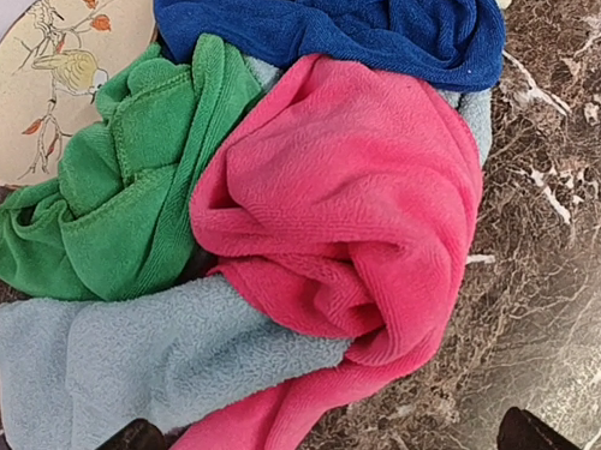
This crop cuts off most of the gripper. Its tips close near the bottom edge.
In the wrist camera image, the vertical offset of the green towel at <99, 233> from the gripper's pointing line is 0.7 cm up.
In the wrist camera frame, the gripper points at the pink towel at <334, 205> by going up.
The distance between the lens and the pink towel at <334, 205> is 13.8 cm.
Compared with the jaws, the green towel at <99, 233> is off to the left.
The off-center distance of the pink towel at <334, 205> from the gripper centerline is 0.1 cm right.
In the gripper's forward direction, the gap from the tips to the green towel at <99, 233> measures 10.8 cm.
